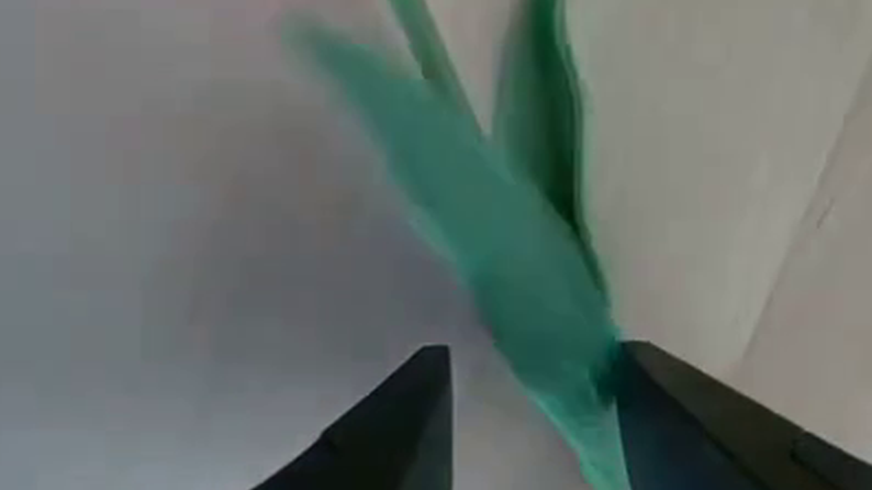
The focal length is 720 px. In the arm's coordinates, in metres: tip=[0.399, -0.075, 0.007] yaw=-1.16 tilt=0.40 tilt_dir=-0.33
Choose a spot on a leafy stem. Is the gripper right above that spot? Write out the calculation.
Leafy stem: at (510, 229)
Where the gripper would land: (501, 368)
Gap right in the picture ≈ 0.001 m
Gap up in the picture ≈ 0.022 m
Picture right, in the arm's axes = (cos(yaw), sin(yaw)) = (cos(-1.16), sin(-1.16)) = (0.399, -0.917)
Picture up, in the arm's axes = (-sin(yaw), cos(yaw)) = (0.917, 0.399)
Move = gap right × picture right + gap up × picture up = 0.001 × (0.399, -0.917) + 0.022 × (0.917, 0.399) = (0.021, 0.008) m
Goal = tip + move = (0.399, -0.075) + (0.021, 0.008) = (0.420, -0.067) m
Distance to move = √(0.021² + 0.008²) = 0.022 m
Lined up (within 0.02 m)? 0.022 ≥ 0.02, so no
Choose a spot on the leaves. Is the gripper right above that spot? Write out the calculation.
Leaves: at (596, 407)
Where the gripper would land: (501, 368)
Gap right in the picture ≈ 0.016 m
Gap up in the picture ≈ -0.007 m
Picture right, in the arm's axes = (cos(yaw), sin(yaw)) = (cos(-1.16), sin(-1.16)) = (0.399, -0.917)
Picture up, in the arm's axes = (-sin(yaw), cos(yaw)) = (0.917, 0.399)
Move = gap right × picture right + gap up × picture up = 0.016 × (0.399, -0.917) + (-0.007) × (0.917, 0.399) = (0.000, -0.017) m
Goal = tip + move = (0.399, -0.075) + (0.000, -0.017) = (0.399, -0.092) m
Distance to move = √(0.000² + (-0.017)²) = 0.017 m
Lined up (within 0.02 m)? 0.017 < 0.02, so yes
